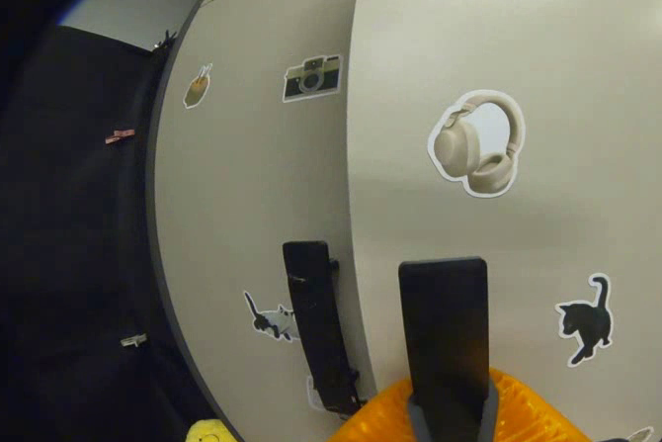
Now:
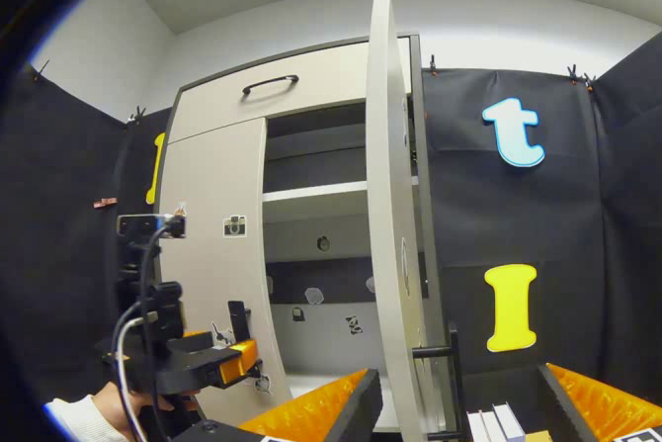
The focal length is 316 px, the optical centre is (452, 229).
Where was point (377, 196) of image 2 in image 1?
moved
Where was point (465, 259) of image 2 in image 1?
hidden
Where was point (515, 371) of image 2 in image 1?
hidden
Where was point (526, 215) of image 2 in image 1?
out of view
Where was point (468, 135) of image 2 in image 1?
hidden
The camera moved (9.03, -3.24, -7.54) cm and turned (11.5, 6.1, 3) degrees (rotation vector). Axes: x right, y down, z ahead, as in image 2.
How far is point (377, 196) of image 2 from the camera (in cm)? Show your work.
In image 1: it moved, so can't triangulate
Estimated depth ~ 6.1 cm
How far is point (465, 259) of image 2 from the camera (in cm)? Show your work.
In image 1: hidden, so can't triangulate
Estimated depth ~ 30.9 cm
